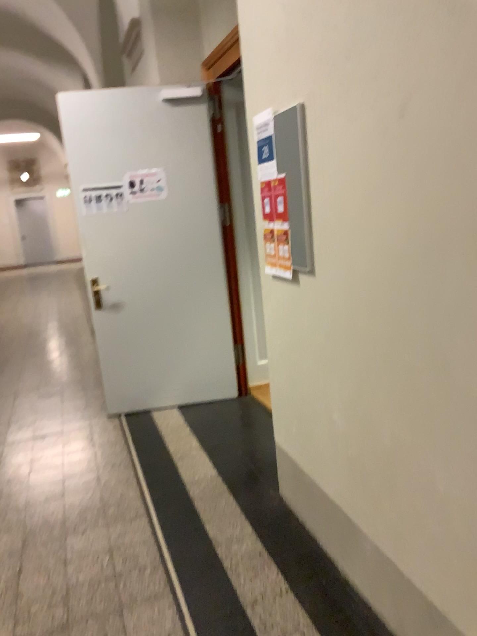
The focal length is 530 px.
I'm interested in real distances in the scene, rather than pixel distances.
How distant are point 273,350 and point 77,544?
50.9 inches

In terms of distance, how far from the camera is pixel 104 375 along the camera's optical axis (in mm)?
4070

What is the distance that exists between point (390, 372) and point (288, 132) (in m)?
1.02

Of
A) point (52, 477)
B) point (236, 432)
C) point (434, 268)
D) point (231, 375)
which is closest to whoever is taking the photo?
point (434, 268)

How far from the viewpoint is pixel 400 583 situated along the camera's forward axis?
68.8 inches

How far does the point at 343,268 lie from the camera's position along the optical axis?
1820 mm

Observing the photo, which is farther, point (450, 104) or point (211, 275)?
point (211, 275)

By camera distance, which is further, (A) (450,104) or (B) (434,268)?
(B) (434,268)

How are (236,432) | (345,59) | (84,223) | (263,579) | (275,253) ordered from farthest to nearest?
1. (84,223)
2. (236,432)
3. (275,253)
4. (263,579)
5. (345,59)

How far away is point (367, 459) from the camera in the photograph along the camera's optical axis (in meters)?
1.85

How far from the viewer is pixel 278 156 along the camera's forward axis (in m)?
2.16

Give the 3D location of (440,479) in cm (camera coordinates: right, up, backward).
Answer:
(56, -47, -147)

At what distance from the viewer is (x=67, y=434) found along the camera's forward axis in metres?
3.71

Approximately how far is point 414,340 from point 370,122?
635mm

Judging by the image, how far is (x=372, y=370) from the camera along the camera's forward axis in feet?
5.67

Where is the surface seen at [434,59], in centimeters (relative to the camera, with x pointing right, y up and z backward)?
(46, 58, -123)

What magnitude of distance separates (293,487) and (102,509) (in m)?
1.00

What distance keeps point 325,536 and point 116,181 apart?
271cm

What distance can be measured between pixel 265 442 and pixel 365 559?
53.9 inches

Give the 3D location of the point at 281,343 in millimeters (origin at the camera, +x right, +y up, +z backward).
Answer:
(206, -151, -2527)

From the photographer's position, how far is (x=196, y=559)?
229 centimetres

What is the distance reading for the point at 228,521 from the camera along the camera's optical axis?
254cm

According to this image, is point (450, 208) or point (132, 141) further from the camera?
point (132, 141)
